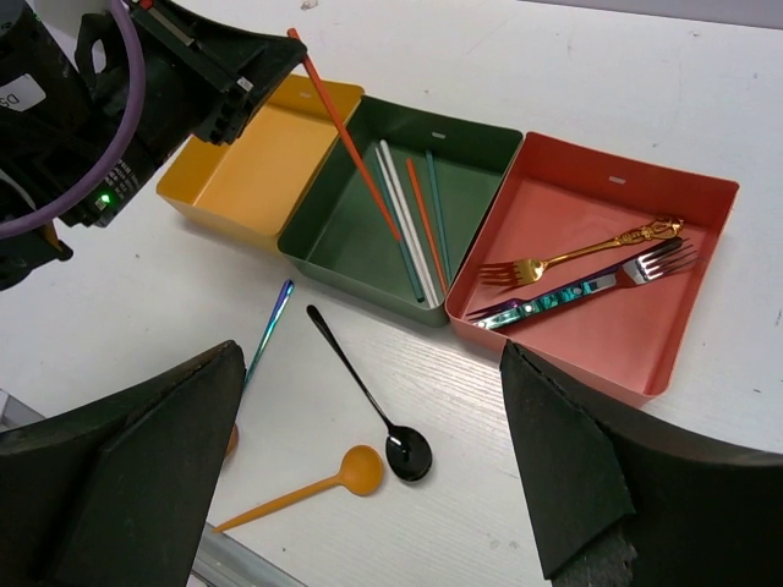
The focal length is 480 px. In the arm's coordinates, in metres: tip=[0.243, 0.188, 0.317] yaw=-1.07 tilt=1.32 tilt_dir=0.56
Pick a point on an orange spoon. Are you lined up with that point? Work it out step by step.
Orange spoon: at (360, 470)
Going straight down, the gripper lands at: (464, 461)
Offset right in the picture ≈ -0.091 m
Offset up in the picture ≈ -0.008 m
Picture right, in the arm's axes = (cos(yaw), sin(yaw)) = (cos(-1.07), sin(-1.07)) = (0.480, -0.877)
Picture up, in the arm's axes = (-sin(yaw), cos(yaw)) = (0.877, 0.480)
Move = offset right · picture right + offset up · picture up = -0.091 · (0.480, -0.877) + (-0.008) · (0.877, 0.480) = (-0.051, 0.076) m
Goal = tip + move = (0.243, 0.188) + (-0.051, 0.076) = (0.192, 0.264) m
Distance to move = √((-0.051)² + 0.076²) = 0.092 m
Lined up (within 0.02 m)? 0.092 ≥ 0.02, so no
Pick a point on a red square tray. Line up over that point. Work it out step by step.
Red square tray: at (636, 336)
Going straight down, the gripper lands at: (464, 461)
Offset right in the picture ≈ 0.159 m
Offset up in the picture ≈ 0.101 m
Picture right, in the arm's axes = (cos(yaw), sin(yaw)) = (cos(-1.07), sin(-1.07)) = (0.480, -0.877)
Picture up, in the arm's axes = (-sin(yaw), cos(yaw)) = (0.877, 0.480)
Move = offset right · picture right + offset up · picture up = 0.159 · (0.480, -0.877) + 0.101 · (0.877, 0.480) = (0.165, -0.091) m
Goal = tip + move = (0.243, 0.188) + (0.165, -0.091) = (0.408, 0.097) m
Distance to move = √(0.165² + (-0.091)²) = 0.188 m
Lined up before the move (within 0.02 m)? 0.188 ≥ 0.02, so no
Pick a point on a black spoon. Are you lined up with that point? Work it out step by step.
Black spoon: at (367, 398)
Going straight down, the gripper lands at: (464, 461)
Offset right in the picture ≈ -0.089 m
Offset up in the picture ≈ 0.059 m
Picture right, in the arm's axes = (cos(yaw), sin(yaw)) = (cos(-1.07), sin(-1.07)) = (0.480, -0.877)
Picture up, in the arm's axes = (-sin(yaw), cos(yaw)) = (0.877, 0.480)
Move = offset right · picture right + offset up · picture up = -0.089 · (0.480, -0.877) + 0.059 · (0.877, 0.480) = (0.009, 0.106) m
Goal = tip + move = (0.243, 0.188) + (0.009, 0.106) = (0.252, 0.294) m
Distance to move = √(0.009² + 0.106²) = 0.106 m
Lined up (within 0.02 m)? 0.106 ≥ 0.02, so no
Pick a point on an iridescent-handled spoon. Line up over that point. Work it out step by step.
Iridescent-handled spoon: at (270, 324)
Going straight down, the gripper lands at: (464, 461)
Offset right in the picture ≈ -0.195 m
Offset up in the picture ≈ 0.141 m
Picture right, in the arm's axes = (cos(yaw), sin(yaw)) = (cos(-1.07), sin(-1.07)) = (0.480, -0.877)
Picture up, in the arm's axes = (-sin(yaw), cos(yaw)) = (0.877, 0.480)
Move = offset right · picture right + offset up · picture up = -0.195 · (0.480, -0.877) + 0.141 · (0.877, 0.480) = (0.030, 0.239) m
Goal = tip + move = (0.243, 0.188) + (0.030, 0.239) = (0.273, 0.427) m
Distance to move = √(0.030² + 0.239²) = 0.241 m
Lined up before the move (within 0.02 m)? 0.241 ≥ 0.02, so no
